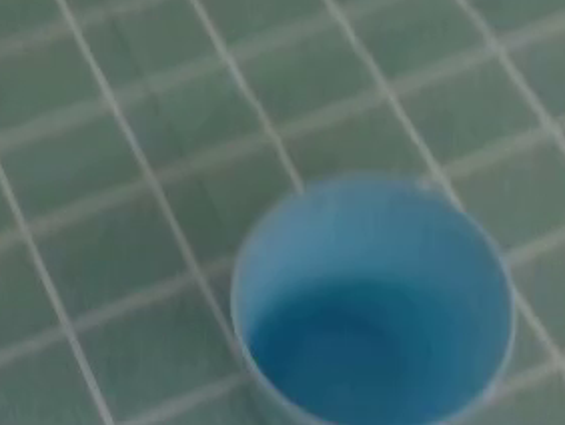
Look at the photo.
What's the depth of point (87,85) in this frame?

Estimated at 0.430 m.

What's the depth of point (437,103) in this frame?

Estimated at 0.432 m.

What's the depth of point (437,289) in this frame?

Estimated at 0.387 m.

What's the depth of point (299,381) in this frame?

Estimated at 0.390 m.

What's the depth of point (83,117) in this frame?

Estimated at 0.425 m.

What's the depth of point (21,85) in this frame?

Estimated at 0.427 m.

